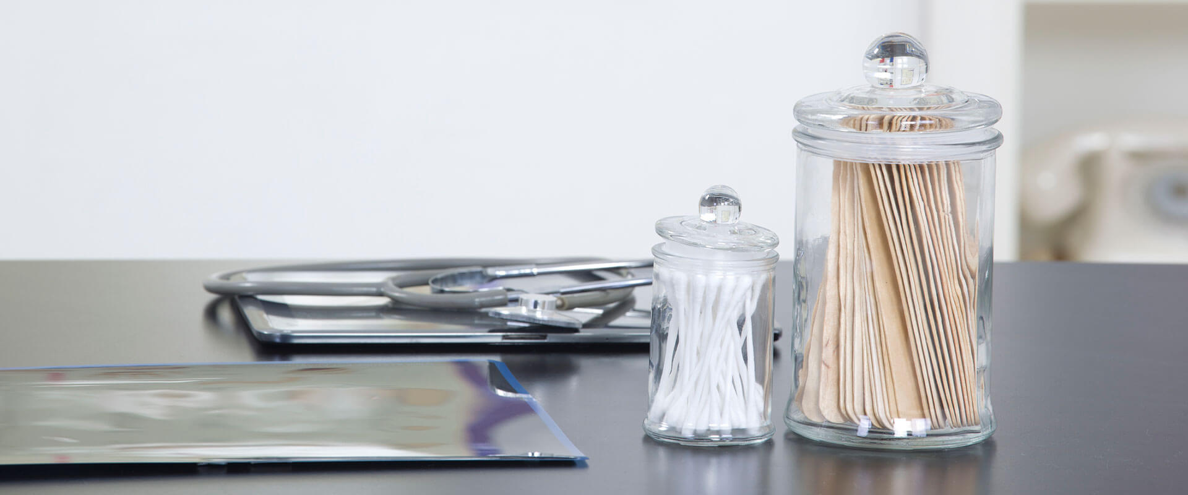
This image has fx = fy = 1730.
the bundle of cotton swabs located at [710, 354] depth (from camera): 82.6 centimetres
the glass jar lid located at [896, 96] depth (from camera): 83.9 centimetres
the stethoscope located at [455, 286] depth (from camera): 121.1 centimetres
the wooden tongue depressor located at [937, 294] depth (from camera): 81.2 centimetres
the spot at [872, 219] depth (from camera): 81.8 centimetres
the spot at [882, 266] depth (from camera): 81.7 centimetres
